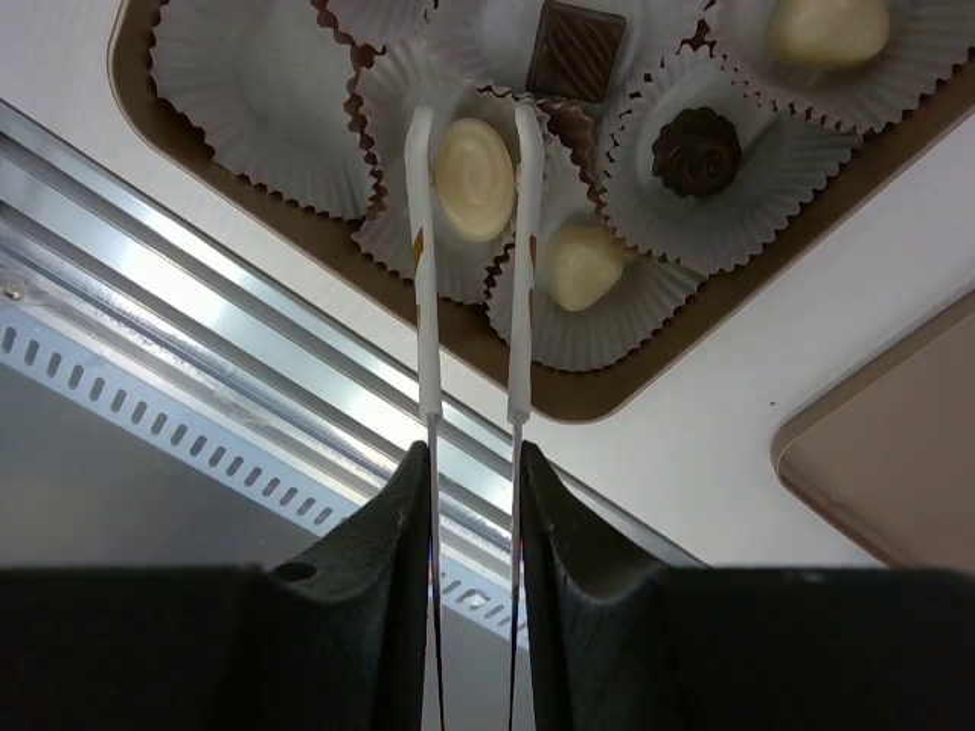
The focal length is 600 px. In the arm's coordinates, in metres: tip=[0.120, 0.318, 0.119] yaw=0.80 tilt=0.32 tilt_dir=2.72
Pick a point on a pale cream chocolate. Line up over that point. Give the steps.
Pale cream chocolate: pixel (476, 171)
Spot straight below the gripper: (504, 300)
Offset right in the image ≈ -0.008 m
Offset up in the image ≈ 0.049 m
Image right, in the arm's axes = (cos(yaw), sin(yaw)) = (cos(0.80), sin(0.80)) = (0.697, 0.717)
Image up, in the arm's axes = (-sin(yaw), cos(yaw)) = (-0.717, 0.697)
Move = offset right × image right + offset up × image up = -0.008 × (0.697, 0.717) + 0.049 × (-0.717, 0.697) = (-0.041, 0.028) m
Target = tip + move = (0.120, 0.318) + (-0.041, 0.028) = (0.079, 0.346) m
Length of the move = √((-0.041)² + 0.028²) = 0.050 m
Lined up before moving (within 0.02 m)? 0.050 ≥ 0.02, so no
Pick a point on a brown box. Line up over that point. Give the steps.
Brown box: pixel (567, 396)
Spot straight below the gripper: (504, 300)
Offset right in the image ≈ 0.026 m
Offset up in the image ≈ -0.031 m
Image right, in the arm's axes = (cos(yaw), sin(yaw)) = (cos(0.80), sin(0.80)) = (0.697, 0.717)
Image up, in the arm's axes = (-sin(yaw), cos(yaw)) = (-0.717, 0.697)
Move = offset right × image right + offset up × image up = 0.026 × (0.697, 0.717) + (-0.031) × (-0.717, 0.697) = (0.040, -0.003) m
Target = tip + move = (0.120, 0.318) + (0.040, -0.003) = (0.160, 0.315) m
Length of the move = √(0.040² + (-0.003)²) = 0.040 m
Lined up before moving (within 0.02 m)? 0.040 ≥ 0.02, so no
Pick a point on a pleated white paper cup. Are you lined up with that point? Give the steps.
Pleated white paper cup: pixel (712, 235)
Spot straight below the gripper: (504, 300)
Offset right in the image ≈ 0.070 m
Offset up in the image ≈ 0.027 m
Image right, in the arm's axes = (cos(yaw), sin(yaw)) = (cos(0.80), sin(0.80)) = (0.697, 0.717)
Image up, in the arm's axes = (-sin(yaw), cos(yaw)) = (-0.717, 0.697)
Move = offset right × image right + offset up × image up = 0.070 × (0.697, 0.717) + 0.027 × (-0.717, 0.697) = (0.029, 0.069) m
Target = tip + move = (0.120, 0.318) + (0.029, 0.069) = (0.149, 0.387) m
Length of the move = √(0.029² + 0.069²) = 0.075 m
Lined up (within 0.02 m)? 0.075 ≥ 0.02, so no
